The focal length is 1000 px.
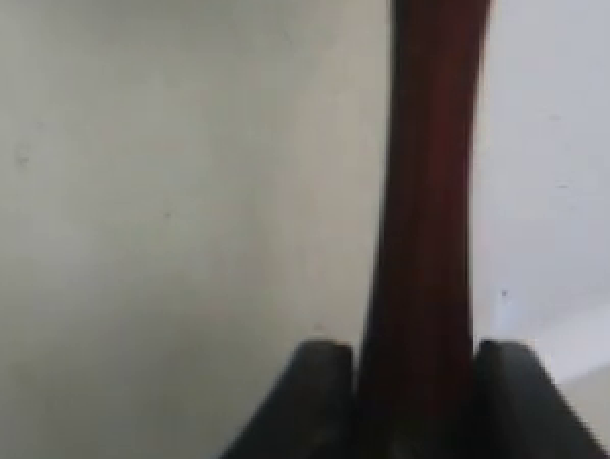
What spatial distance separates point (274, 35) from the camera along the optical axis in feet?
0.651

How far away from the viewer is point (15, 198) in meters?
0.206

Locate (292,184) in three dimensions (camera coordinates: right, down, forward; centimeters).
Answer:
(-0.3, -1.0, 22.7)

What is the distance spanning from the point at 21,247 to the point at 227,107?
5.1 centimetres

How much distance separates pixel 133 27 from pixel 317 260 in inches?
3.20

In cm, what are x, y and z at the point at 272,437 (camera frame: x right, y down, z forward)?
(-0.3, 1.9, 9.4)

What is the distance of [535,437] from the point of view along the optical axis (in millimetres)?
92

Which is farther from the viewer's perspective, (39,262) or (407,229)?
(39,262)

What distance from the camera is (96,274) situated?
8.92 inches

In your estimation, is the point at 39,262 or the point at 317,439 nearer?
the point at 317,439

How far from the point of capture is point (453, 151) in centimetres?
9.6

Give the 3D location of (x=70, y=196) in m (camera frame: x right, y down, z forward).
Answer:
(-0.047, -0.007, 0.210)

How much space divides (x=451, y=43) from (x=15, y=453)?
0.650ft

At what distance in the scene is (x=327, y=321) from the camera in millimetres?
263

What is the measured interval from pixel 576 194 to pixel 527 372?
162 millimetres

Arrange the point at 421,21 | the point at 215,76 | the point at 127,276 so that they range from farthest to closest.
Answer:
1. the point at 127,276
2. the point at 215,76
3. the point at 421,21

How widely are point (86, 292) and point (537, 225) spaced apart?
0.116 meters

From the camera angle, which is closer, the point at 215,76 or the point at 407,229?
the point at 407,229

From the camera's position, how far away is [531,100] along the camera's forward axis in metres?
0.232

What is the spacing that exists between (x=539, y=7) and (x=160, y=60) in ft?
0.271

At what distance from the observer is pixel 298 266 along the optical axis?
0.805 feet

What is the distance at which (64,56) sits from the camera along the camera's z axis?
188mm

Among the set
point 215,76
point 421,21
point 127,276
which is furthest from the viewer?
point 127,276
